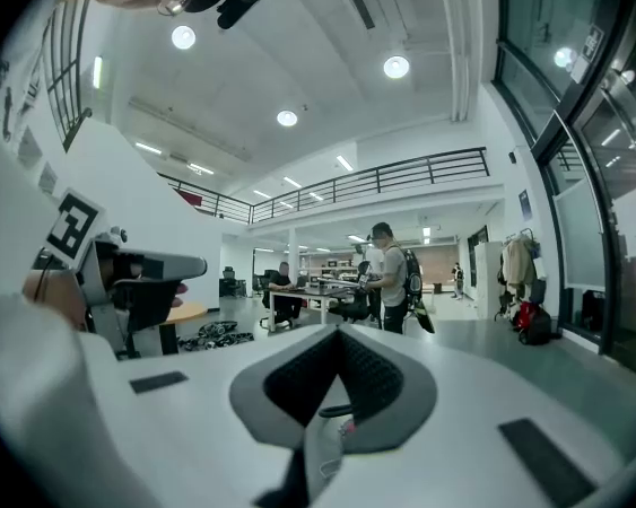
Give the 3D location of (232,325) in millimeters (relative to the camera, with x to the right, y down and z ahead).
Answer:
(-1568, 1307, 2873)

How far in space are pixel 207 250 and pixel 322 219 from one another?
10.217ft

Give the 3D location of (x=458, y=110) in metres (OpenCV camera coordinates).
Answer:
(3.370, -3.531, 2.478)

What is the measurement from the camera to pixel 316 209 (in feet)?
15.247

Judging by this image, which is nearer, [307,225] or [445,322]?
[445,322]

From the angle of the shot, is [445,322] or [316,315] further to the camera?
[316,315]

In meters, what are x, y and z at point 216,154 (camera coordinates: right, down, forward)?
(-4.632, -4.315, 6.340)

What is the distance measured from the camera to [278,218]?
18.037 ft

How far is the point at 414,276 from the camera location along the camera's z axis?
4.725 ft

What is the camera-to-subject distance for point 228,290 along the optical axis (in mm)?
6300

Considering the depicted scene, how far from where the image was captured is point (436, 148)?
10.273ft

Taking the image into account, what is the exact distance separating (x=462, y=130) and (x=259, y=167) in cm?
770.2

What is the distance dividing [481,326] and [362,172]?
4499 mm

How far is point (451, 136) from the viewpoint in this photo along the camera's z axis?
2895mm

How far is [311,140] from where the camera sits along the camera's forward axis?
5.148 meters

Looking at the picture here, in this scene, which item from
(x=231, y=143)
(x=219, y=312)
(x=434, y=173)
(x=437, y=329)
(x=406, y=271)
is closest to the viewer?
(x=406, y=271)

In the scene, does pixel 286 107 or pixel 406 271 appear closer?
pixel 406 271

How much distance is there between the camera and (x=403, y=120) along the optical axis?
3.534 meters

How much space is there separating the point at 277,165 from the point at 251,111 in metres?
2.449

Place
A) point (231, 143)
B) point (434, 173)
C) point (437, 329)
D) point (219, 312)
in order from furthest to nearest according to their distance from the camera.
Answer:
1. point (231, 143)
2. point (219, 312)
3. point (434, 173)
4. point (437, 329)

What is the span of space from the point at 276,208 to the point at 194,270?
22.265 ft

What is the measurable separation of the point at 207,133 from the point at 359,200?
647.5 centimetres

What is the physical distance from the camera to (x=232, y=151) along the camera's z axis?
614.0cm
